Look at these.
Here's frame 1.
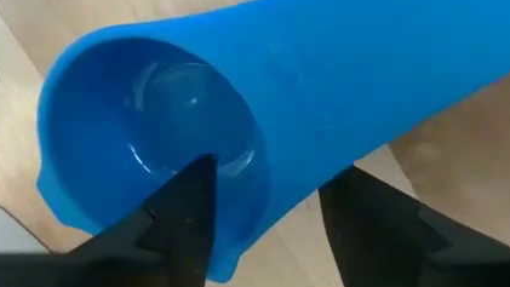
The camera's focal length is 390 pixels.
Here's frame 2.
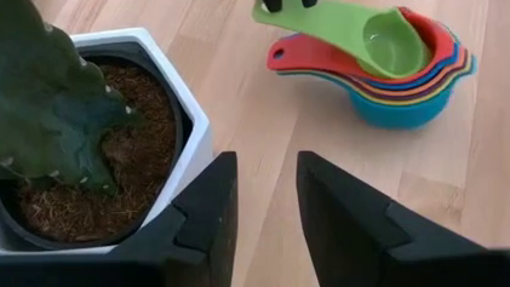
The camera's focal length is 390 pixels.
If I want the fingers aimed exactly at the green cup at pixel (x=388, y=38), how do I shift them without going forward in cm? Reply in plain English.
That's 10.1 cm right and 0.0 cm up.

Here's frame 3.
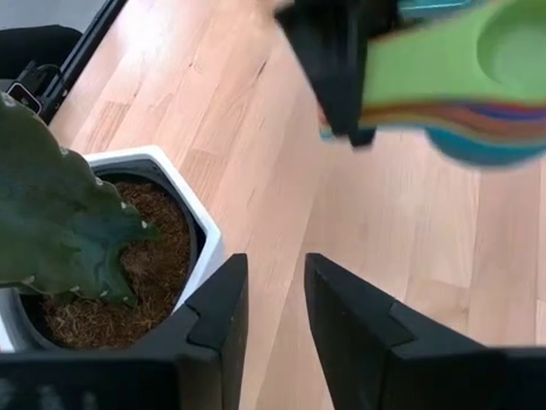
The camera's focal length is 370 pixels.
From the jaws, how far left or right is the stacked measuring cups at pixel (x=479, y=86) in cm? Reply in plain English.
It's 10.1 cm right.

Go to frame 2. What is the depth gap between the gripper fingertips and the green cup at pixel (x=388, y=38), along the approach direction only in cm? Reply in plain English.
18.7 cm along the approach axis.

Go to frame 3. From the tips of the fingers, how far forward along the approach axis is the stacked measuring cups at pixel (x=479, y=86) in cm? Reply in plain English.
Around 8.9 cm forward.

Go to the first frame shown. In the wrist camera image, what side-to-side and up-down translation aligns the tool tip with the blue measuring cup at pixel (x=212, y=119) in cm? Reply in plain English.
Adjust 1.8 cm left and 0.8 cm up.

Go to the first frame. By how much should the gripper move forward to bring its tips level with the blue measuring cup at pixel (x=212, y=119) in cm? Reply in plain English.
That'd be 1.7 cm.

